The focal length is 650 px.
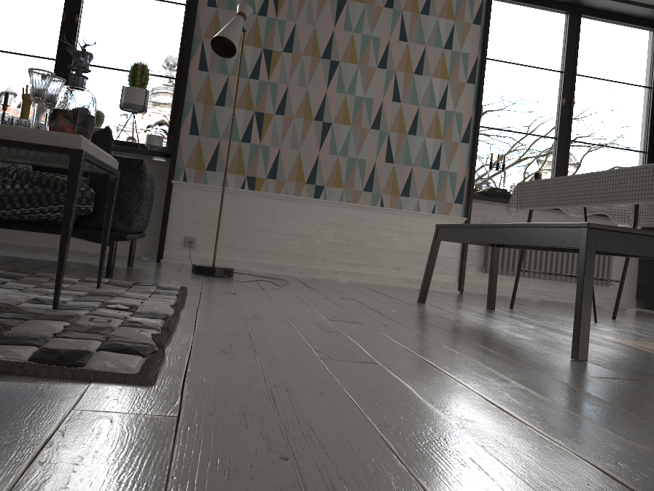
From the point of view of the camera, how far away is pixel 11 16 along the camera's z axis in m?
33.1

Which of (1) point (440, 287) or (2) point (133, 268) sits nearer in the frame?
(2) point (133, 268)

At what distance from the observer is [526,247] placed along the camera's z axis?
3372mm

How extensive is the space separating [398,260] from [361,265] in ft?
0.96

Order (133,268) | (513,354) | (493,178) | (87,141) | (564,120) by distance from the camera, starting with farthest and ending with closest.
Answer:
1. (493,178)
2. (564,120)
3. (133,268)
4. (513,354)
5. (87,141)

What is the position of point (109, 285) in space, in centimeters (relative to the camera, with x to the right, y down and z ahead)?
(-87, 16, 261)

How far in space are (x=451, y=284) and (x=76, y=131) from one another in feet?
11.3

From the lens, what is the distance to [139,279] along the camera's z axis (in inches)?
127

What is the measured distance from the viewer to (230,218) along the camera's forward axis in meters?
4.80

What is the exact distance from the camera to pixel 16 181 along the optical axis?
2989 mm

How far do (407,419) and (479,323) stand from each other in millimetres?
1870

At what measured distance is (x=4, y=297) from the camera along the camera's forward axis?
75.4 inches

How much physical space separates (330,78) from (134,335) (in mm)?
3731

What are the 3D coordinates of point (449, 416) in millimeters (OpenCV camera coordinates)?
(229, 317, 1233)

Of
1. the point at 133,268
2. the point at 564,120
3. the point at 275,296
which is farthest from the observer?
the point at 564,120

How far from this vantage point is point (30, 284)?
240 cm

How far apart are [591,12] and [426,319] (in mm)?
4006

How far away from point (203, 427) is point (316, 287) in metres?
3.00

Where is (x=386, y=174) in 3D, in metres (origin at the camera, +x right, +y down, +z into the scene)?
(0.47, -0.55, 5.00)

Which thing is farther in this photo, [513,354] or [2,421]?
[513,354]

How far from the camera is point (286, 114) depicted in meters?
4.85

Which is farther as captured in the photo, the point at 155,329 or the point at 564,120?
the point at 564,120

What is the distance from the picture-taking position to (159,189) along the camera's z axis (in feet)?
16.4
